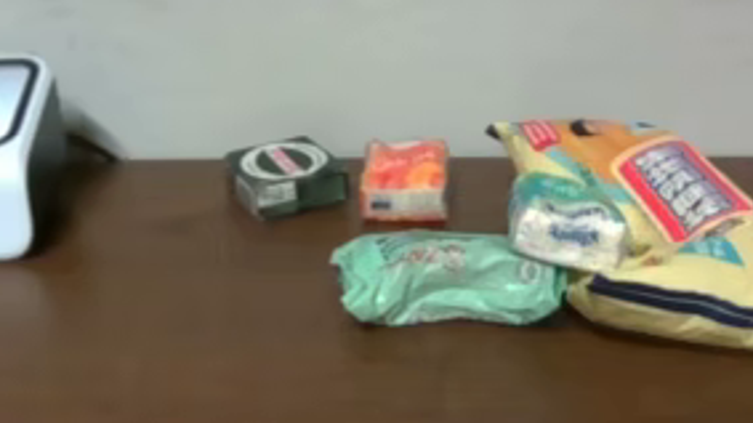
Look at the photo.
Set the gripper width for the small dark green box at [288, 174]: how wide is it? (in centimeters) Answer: 6.8
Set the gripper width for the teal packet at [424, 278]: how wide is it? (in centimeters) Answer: 4.2
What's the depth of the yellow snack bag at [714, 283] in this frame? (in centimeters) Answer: 37.7
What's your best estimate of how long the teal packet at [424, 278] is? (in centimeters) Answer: 10.5
